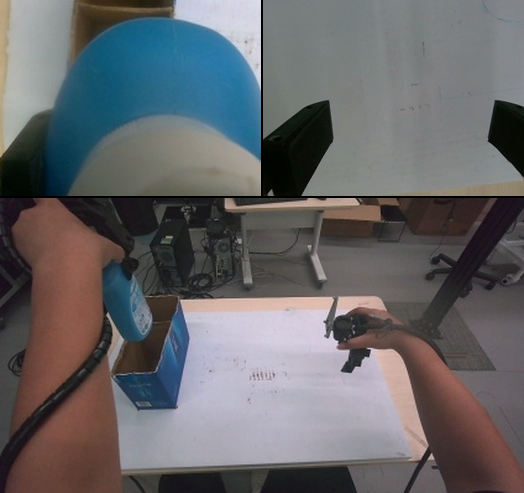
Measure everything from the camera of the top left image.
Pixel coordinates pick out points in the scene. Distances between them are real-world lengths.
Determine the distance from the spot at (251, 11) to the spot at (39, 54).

Close to 13 in.

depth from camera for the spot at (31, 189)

Maybe 3 in.

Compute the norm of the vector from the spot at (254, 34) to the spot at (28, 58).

That's roughly 14 in.

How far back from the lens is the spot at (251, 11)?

18 in or so.

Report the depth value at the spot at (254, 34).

Estimated at 18 in.

